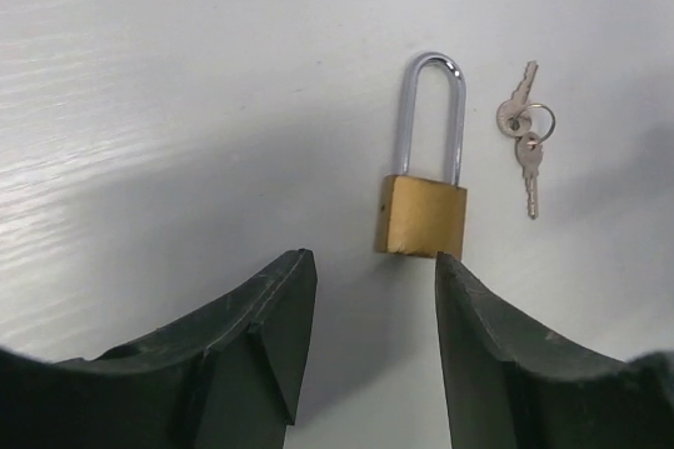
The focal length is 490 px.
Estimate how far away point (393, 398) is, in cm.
16.5
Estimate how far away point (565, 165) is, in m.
0.202
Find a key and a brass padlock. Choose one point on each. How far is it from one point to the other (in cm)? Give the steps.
Key: pixel (528, 145), depth: about 19.2 cm
Brass padlock: pixel (423, 213), depth: about 16.1 cm
Difference in the image plane: about 5.1 cm
Depth difference = 19.2 - 16.1 = 3.1 cm
Straight-line distance = sqrt(difference in the image plane^2 + depth difference^2) = sqrt(5.1^2 + 3.1^2) = 6.0 cm
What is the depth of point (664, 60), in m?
0.232
